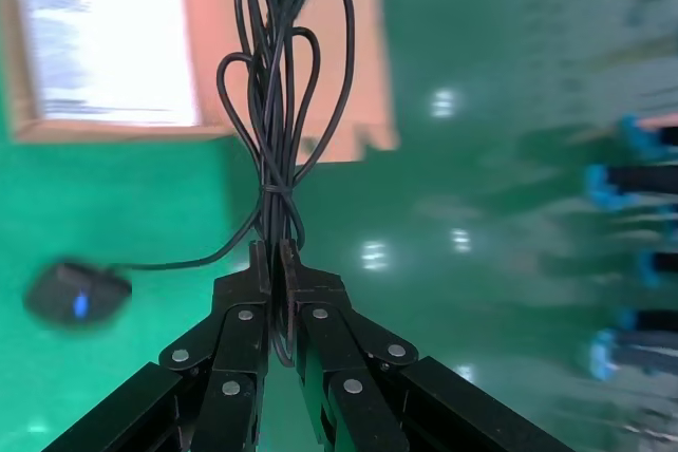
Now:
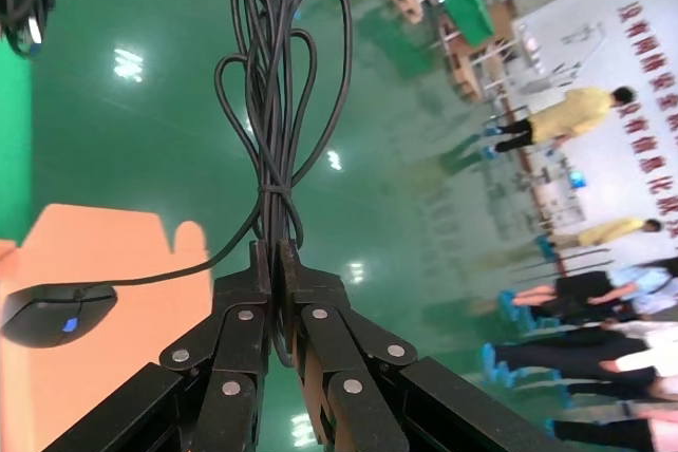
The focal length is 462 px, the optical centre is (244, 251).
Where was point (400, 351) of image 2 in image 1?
on the gripper
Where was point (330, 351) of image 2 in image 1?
on the gripper
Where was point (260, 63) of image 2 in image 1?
moved
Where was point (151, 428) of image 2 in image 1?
on the gripper
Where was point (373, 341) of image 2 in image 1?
on the gripper
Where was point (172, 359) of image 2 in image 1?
on the gripper
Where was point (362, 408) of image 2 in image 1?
on the gripper
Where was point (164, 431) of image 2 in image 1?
on the gripper
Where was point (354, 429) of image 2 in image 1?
on the gripper
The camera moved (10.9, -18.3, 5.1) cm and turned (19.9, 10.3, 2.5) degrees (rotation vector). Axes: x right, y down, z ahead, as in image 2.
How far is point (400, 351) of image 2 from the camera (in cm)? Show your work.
Match in image 1: it moves with the camera, so can't triangulate
Estimated depth ≈ 10.2 cm
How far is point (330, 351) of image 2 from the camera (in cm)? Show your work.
Match in image 1: it moves with the camera, so can't triangulate
Estimated depth ≈ 10.0 cm
